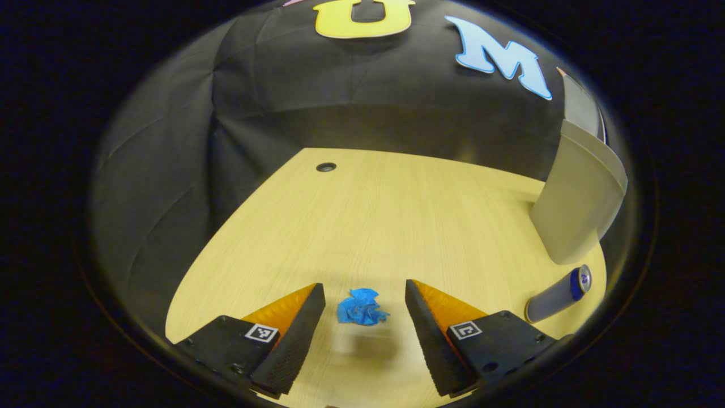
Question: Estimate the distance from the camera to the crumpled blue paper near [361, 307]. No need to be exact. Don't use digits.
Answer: Seven inches

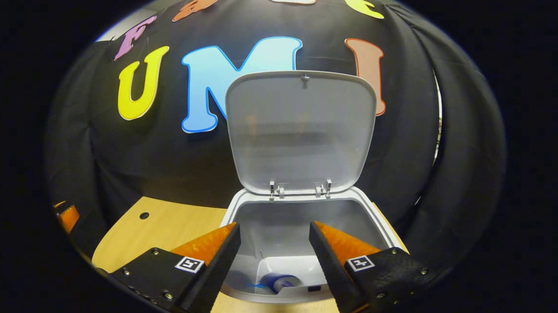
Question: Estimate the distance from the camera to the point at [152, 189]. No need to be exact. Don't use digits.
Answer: Twenty inches

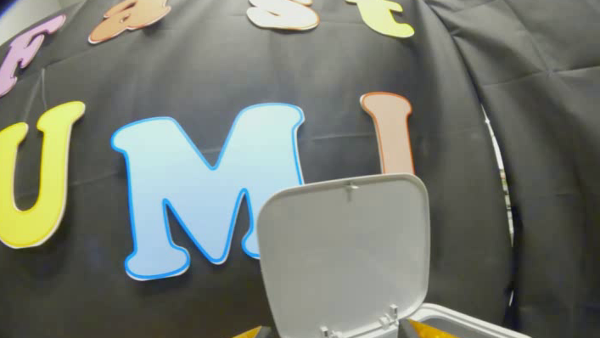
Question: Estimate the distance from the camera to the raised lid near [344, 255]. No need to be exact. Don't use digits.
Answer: Eleven inches

